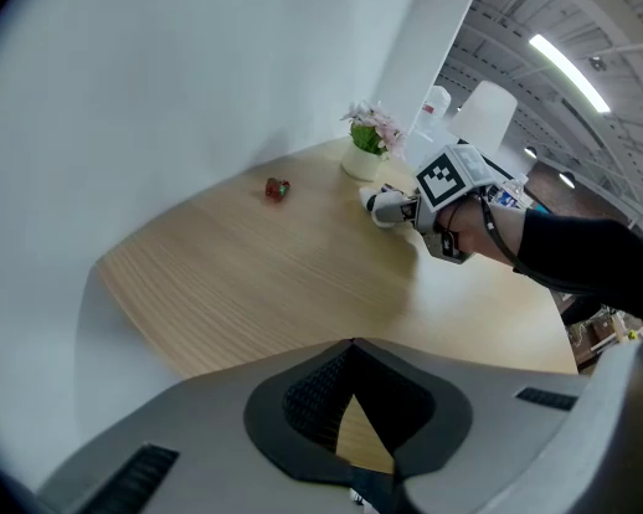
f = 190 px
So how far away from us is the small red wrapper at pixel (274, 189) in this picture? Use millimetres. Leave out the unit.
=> 322
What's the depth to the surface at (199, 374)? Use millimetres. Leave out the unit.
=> 145
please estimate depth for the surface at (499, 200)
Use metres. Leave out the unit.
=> 0.370
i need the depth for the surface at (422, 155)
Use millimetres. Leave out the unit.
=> 1449
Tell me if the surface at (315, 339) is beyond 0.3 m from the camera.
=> no
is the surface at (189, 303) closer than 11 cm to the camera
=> no
